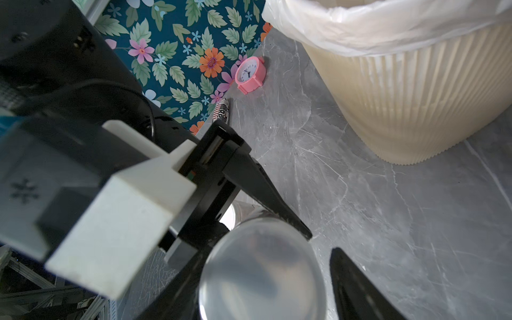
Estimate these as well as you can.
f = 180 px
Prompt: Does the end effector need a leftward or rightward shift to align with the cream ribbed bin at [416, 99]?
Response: right

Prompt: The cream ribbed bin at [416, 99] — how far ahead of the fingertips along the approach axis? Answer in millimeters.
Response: 88

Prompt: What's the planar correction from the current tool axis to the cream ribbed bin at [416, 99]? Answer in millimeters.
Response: 123 to the right, 61 up

